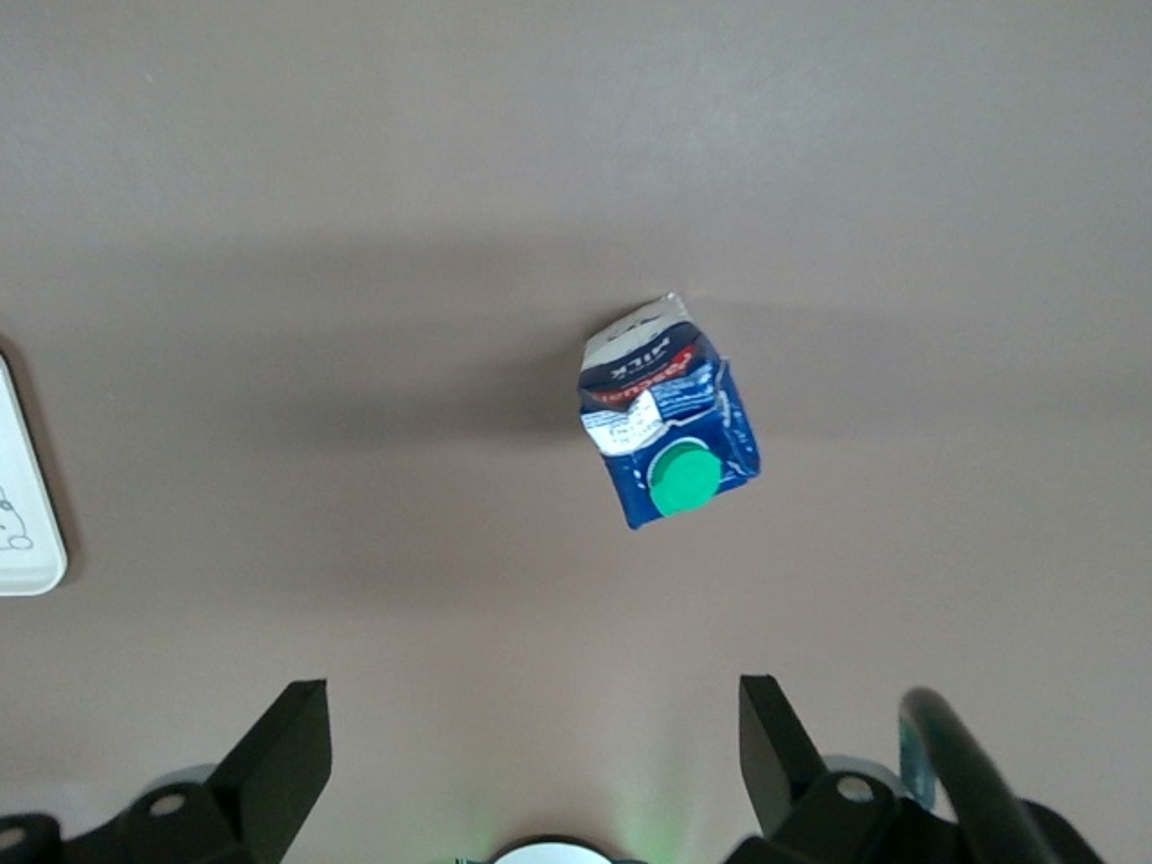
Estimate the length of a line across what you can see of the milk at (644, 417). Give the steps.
Actual span ≈ 7.3 cm
Endpoints: (592, 442), (731, 378)
Span in pixels = √((731 - 592)² + (442 - 378)²) = 153 px
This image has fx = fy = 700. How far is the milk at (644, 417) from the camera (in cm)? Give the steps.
Distance from the camera = focal length × actual span / span in pixels = 700 × 7.3 / 153 = 33.4 cm
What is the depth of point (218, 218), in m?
0.47
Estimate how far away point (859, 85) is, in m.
0.44
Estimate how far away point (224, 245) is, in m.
0.47
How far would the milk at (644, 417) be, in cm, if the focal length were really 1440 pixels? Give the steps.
Distance from the camera = focal length × actual span / span in pixels = 1440 × 7.3 / 153 = 68.7 cm
